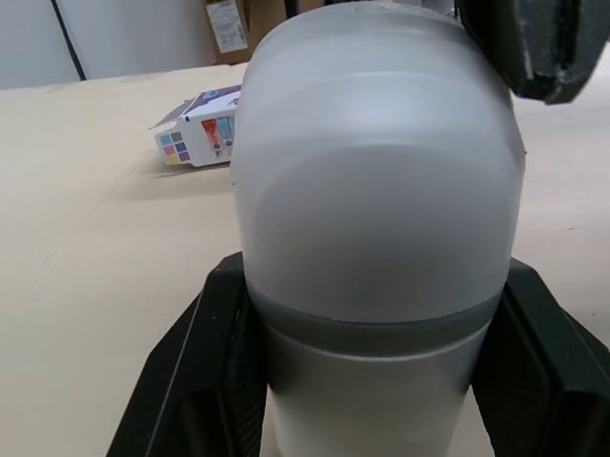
How far away does the soap pack at (200, 129) sit from the point where this was shot? Answer in a sentence.
Answer: The soap pack at (200, 129) sits about 29.5 centimetres away.
depth of the spot at pixel (342, 260)
Tell me briefly.
Answer: Somewhere near 5.8 centimetres.
Between the soap pack at (200, 129) and the spot at pixel (450, 277), how far is it? Answer in a sentence.
Answer: The distance is about 26.1 centimetres.
How far does the spot at pixel (323, 347) lie from the point of view of this shot? Answer in a sentence.
Answer: The spot at pixel (323, 347) sits about 6.5 centimetres away.
